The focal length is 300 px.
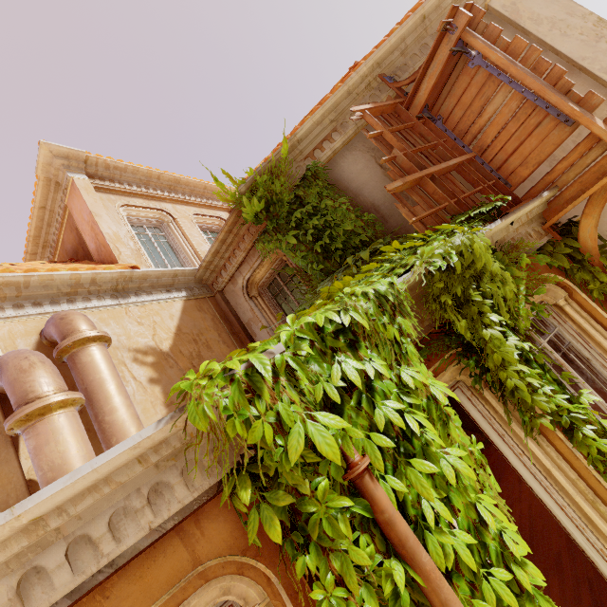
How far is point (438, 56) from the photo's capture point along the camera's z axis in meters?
4.76

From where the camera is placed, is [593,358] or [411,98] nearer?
[593,358]

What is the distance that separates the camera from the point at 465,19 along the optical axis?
4.29 metres

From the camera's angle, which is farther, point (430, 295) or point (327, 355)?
point (430, 295)

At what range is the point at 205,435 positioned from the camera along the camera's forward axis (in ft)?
7.43

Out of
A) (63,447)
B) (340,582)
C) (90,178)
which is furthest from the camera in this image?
(90,178)

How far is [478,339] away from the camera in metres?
3.24

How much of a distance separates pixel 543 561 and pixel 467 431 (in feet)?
17.9

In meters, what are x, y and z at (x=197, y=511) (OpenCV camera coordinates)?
(-0.77, 1.52, 2.21)

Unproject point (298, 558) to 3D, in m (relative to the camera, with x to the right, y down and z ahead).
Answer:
(-0.03, 1.55, 1.84)

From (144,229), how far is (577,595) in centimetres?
1132

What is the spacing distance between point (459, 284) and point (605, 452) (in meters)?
2.21

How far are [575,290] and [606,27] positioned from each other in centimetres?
422

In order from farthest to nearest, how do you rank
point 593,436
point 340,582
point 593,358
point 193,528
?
point 593,358 → point 593,436 → point 193,528 → point 340,582

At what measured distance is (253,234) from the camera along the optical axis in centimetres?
697

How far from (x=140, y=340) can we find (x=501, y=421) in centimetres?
603

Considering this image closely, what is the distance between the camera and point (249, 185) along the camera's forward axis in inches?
244

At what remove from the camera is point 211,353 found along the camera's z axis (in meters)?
6.80

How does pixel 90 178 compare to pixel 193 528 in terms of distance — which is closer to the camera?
pixel 193 528

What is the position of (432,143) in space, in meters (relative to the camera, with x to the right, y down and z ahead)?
(2.17, -2.68, 5.09)

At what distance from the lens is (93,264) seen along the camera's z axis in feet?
22.6

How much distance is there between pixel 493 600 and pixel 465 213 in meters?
3.84

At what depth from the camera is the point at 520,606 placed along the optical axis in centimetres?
213
